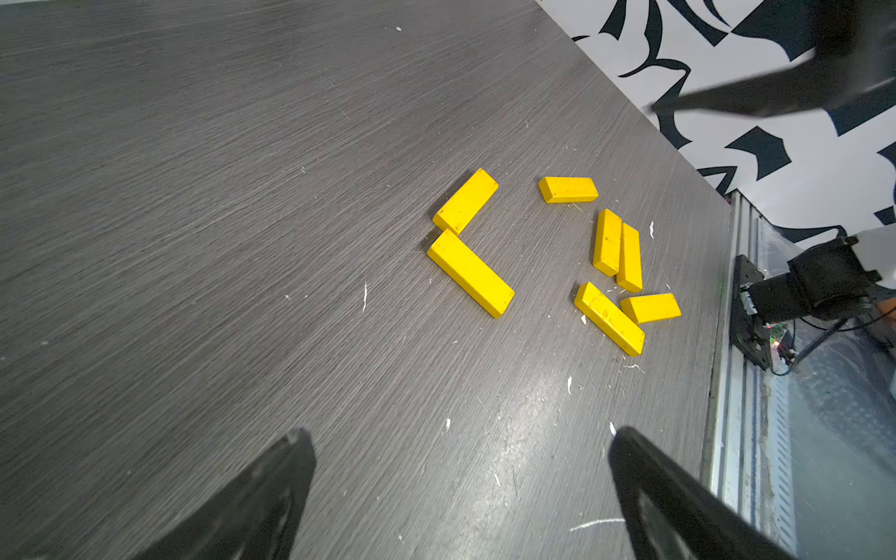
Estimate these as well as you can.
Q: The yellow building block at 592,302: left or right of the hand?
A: right
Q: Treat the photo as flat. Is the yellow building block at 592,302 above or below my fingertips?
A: above
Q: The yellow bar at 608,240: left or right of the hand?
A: right
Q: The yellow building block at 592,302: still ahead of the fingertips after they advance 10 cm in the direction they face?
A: yes
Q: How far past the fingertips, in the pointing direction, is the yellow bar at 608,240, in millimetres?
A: 313 mm
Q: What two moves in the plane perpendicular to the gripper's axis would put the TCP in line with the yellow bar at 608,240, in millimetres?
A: right 197 mm, down 61 mm
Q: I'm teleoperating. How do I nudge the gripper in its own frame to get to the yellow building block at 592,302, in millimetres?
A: right 152 mm, down 97 mm, forward 231 mm
